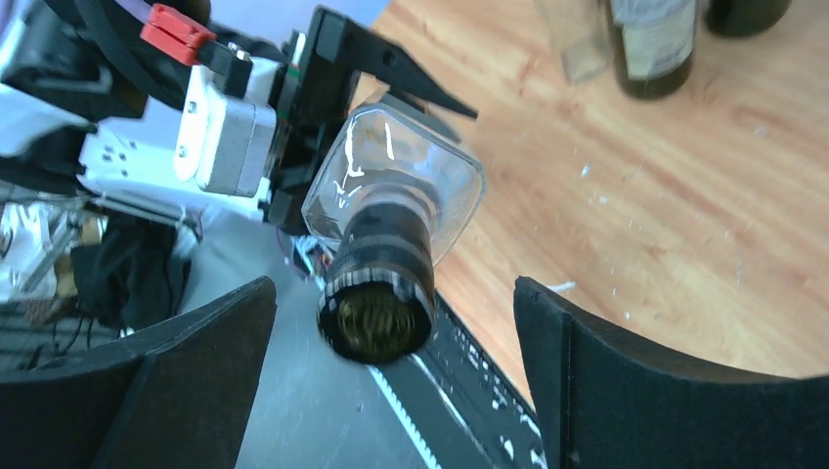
Work out how far left or right the wine bottle located at x=651, y=24 is from the claw.
Right by 21.1 cm.
Going 50 cm along the direction the fingers point: short of the wine bottle located at x=651, y=24 still?
No.
